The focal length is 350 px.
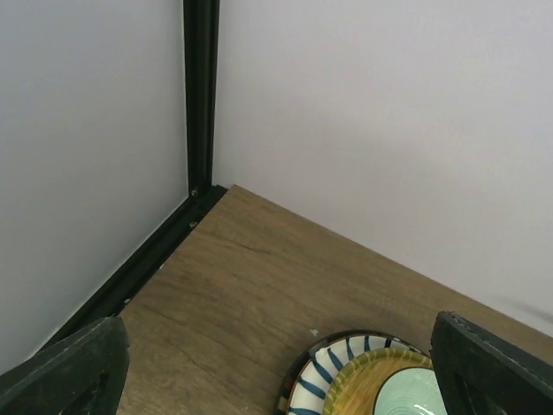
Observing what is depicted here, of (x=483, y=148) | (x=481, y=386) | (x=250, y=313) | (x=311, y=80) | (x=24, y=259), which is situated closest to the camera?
(x=481, y=386)

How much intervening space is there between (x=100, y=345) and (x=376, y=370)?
351 mm

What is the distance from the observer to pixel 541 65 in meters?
0.29

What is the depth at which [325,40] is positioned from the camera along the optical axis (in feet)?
1.19

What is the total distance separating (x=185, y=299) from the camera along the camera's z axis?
0.43 meters

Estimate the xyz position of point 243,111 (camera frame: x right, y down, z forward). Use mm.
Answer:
(-44, -130, 470)

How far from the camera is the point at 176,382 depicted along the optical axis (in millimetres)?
364

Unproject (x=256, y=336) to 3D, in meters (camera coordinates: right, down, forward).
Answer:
(-0.024, 0.153, 0.410)

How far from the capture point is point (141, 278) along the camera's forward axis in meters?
0.46

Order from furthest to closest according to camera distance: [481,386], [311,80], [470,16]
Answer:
[311,80] → [470,16] → [481,386]

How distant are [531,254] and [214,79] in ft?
1.47

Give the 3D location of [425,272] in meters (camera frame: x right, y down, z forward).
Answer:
(0.220, 0.097, 0.509)

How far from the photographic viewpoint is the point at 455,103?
34.4 centimetres

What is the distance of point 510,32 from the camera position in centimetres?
29.0

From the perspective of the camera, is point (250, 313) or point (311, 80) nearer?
point (311, 80)

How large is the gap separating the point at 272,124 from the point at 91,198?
23.7 cm

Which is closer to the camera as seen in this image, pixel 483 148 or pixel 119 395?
pixel 119 395

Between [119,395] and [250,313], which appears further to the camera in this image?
[250,313]

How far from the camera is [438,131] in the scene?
370mm

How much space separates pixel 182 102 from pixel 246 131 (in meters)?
0.09

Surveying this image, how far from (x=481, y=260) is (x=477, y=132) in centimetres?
18.8

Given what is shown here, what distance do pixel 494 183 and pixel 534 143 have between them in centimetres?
5.8

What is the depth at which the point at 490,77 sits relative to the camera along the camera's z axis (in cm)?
31.6
